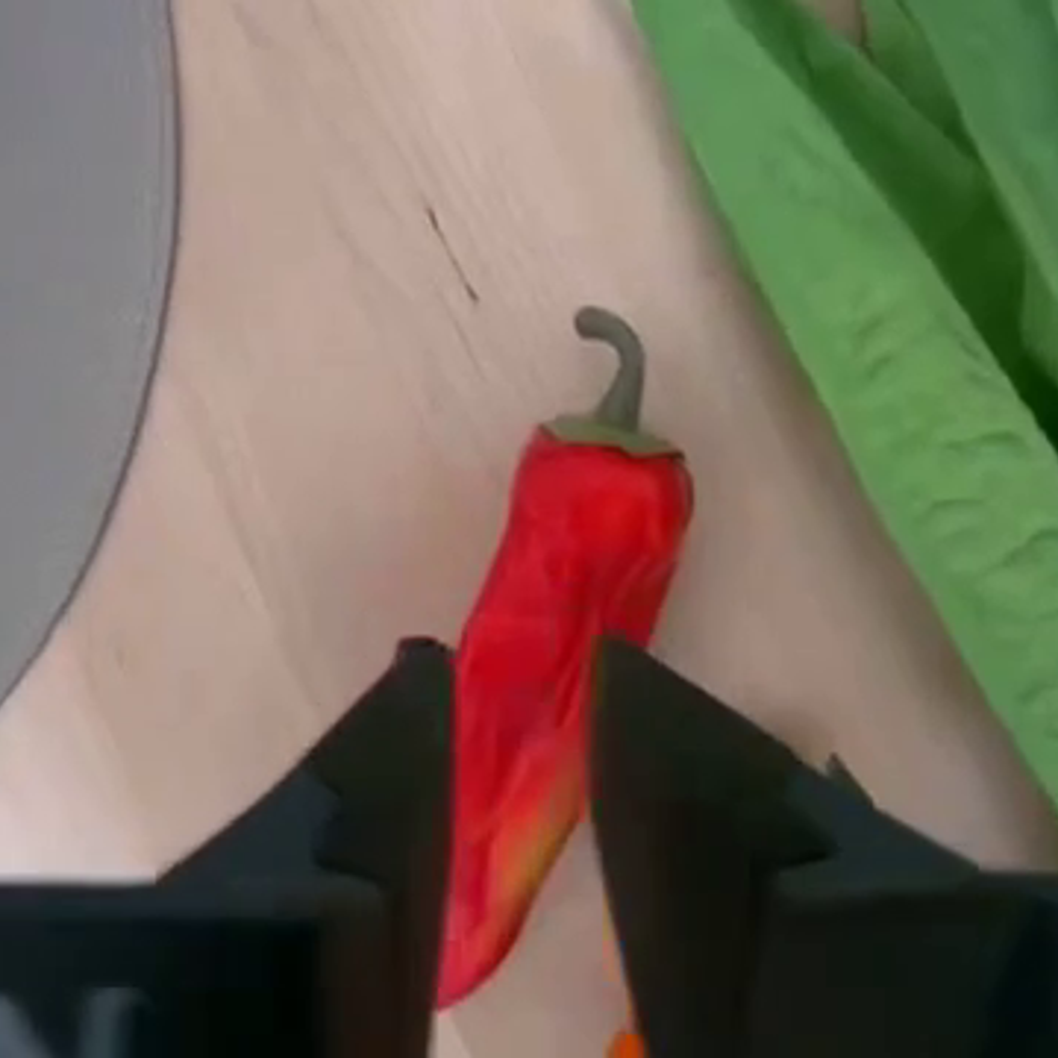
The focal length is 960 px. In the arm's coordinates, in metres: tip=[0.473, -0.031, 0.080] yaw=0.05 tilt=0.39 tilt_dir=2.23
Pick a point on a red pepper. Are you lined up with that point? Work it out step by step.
Red pepper: pixel (568, 589)
Spot straight below the gripper: (544, 631)
Error right in the picture ≈ 0.004 m
Error up in the picture ≈ 0.007 m
Picture right, in the arm's axes = (cos(yaw), sin(yaw)) = (cos(0.05), sin(0.05)) = (0.999, 0.050)
Picture up, in the arm's axes = (-sin(yaw), cos(yaw)) = (-0.050, 0.999)
Move = error right * picture right + error up * picture up = 0.004 * (0.999, 0.050) + 0.007 * (-0.050, 0.999) = (0.004, 0.007) m
Goal = tip + move = (0.473, -0.031) + (0.004, 0.007) = (0.477, -0.024) m
Distance to move = sqrt(0.004^2 + 0.007^2) = 0.008 m
Lined up (within 0.02 m)? 0.008 < 0.02, so yes
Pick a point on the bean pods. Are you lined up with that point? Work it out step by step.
Bean pods: pixel (1003, 442)
Spot straight below the gripper: (544, 631)
Error right in the picture ≈ 0.067 m
Error up in the picture ≈ 0.031 m
Picture right, in the arm's axes = (cos(yaw), sin(yaw)) = (cos(0.05), sin(0.05)) = (0.999, 0.050)
Picture up, in the arm's axes = (-sin(yaw), cos(yaw)) = (-0.050, 0.999)
Move = error right * picture right + error up * picture up = 0.067 * (0.999, 0.050) + 0.031 * (-0.050, 0.999) = (0.065, 0.034) m
Goal = tip + move = (0.473, -0.031) + (0.065, 0.034) = (0.538, 0.003) m
Distance to move = sqrt(0.065^2 + 0.034^2) = 0.073 m
Lined up (within 0.02 m)? 0.073 >= 0.02, so no
